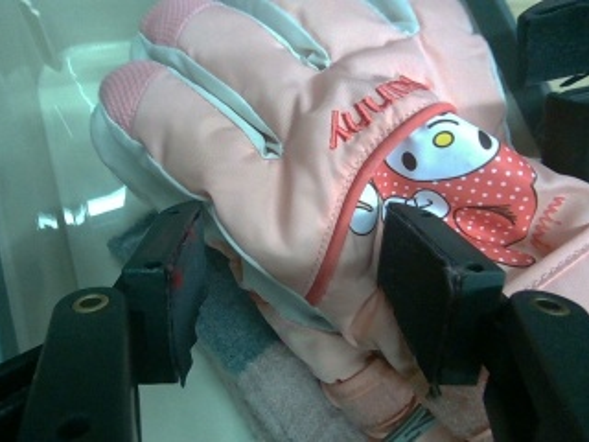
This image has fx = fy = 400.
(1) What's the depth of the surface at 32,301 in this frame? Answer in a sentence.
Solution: The surface at 32,301 appears at a camera distance of 0.098 m.
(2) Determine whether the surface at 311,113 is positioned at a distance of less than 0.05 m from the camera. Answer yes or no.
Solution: no
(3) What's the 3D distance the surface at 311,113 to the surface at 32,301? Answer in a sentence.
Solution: distance from the surface at 311,113 to the surface at 32,301 is roughly 0.086 m
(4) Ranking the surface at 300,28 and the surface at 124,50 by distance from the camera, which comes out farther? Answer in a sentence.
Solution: Of the surface at 300,28 and the surface at 124,50, the camera is farther from the surface at 124,50.
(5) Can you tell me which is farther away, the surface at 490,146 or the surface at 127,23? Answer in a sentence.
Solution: Between the surface at 127,23 and the surface at 490,146, the one that lies farther from the camera is the surface at 127,23.
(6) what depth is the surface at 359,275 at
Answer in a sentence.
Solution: The range from the camera to the surface at 359,275 is 0.095 m.
